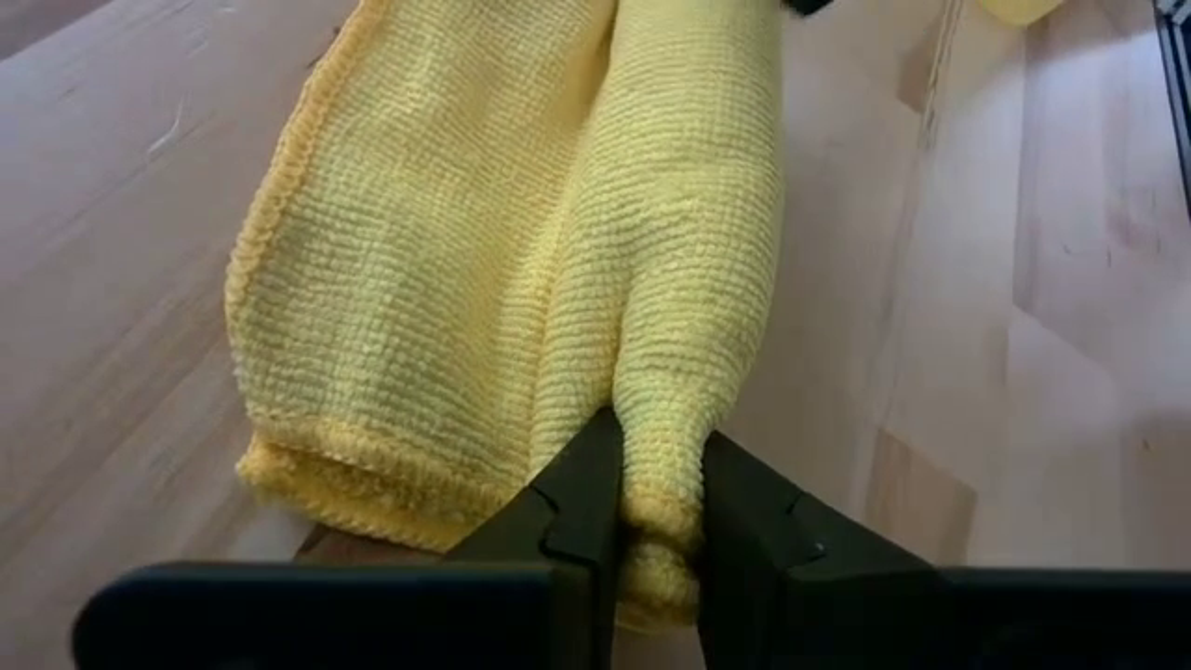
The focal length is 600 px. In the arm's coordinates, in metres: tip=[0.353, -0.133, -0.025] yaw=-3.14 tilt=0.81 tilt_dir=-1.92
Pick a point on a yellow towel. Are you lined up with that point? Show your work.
Yellow towel: pixel (503, 270)
Going straight down, the gripper lands at: (656, 445)
Gap right in the picture ≈ -0.030 m
Gap up in the picture ≈ 0.033 m
Picture right, in the arm's axes = (cos(yaw), sin(yaw)) = (cos(-3.14), sin(-3.14)) = (-1.000, -0.002)
Picture up, in the arm's axes = (-sin(yaw), cos(yaw)) = (0.002, -1.000)
Move = gap right × picture right + gap up × picture up = -0.030 × (-1.000, -0.002) + 0.033 × (0.002, -1.000) = (0.030, -0.033) m
Target = tip + move = (0.353, -0.133) + (0.030, -0.033) = (0.383, -0.166) m
Length of the move = √(0.030² + (-0.033)²) = 0.045 m
Lined up (within 0.02 m)? 0.045 ≥ 0.02, so no
